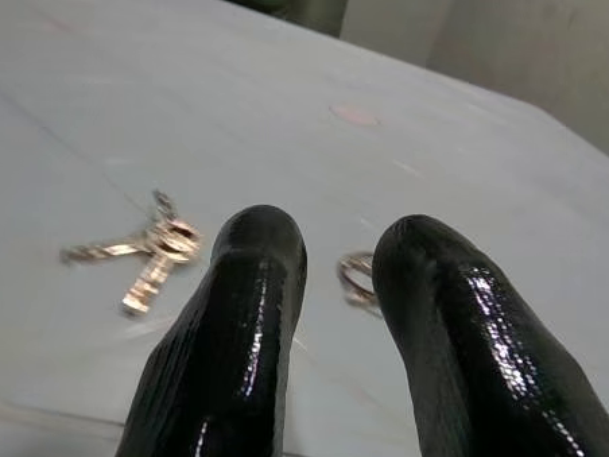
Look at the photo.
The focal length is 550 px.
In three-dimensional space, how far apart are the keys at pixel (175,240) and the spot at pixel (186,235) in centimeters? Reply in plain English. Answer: Estimated: 0.7 cm.
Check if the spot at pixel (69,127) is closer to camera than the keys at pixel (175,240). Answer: no
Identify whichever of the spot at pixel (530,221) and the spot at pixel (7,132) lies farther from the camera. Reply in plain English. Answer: I'd go with the spot at pixel (530,221).
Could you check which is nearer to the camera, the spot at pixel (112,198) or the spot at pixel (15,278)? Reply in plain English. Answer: The spot at pixel (15,278) is closest.
